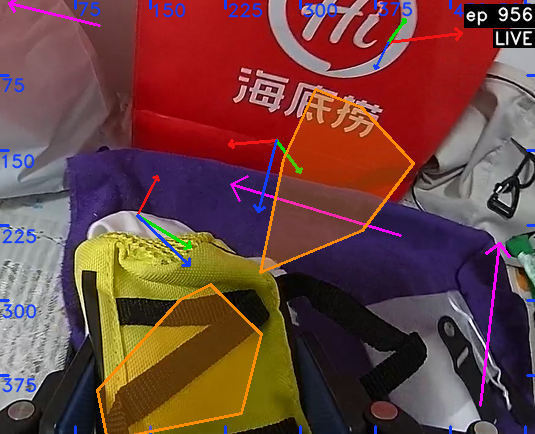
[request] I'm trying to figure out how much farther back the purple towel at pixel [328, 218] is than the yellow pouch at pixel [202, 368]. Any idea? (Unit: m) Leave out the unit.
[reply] 0.177
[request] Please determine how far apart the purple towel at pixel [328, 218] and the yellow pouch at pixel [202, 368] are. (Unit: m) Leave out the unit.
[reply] 0.193
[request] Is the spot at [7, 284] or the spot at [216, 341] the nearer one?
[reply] spot at [216, 341]
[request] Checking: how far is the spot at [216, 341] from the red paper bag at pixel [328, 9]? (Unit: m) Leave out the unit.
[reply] 0.177
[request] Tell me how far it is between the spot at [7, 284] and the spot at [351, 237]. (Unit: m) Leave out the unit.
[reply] 0.246
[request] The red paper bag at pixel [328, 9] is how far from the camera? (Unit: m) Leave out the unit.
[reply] 0.179
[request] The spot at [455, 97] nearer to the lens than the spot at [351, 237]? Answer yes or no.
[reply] yes
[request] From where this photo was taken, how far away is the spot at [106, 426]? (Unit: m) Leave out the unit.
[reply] 0.079
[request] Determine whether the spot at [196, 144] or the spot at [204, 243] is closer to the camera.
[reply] spot at [204, 243]
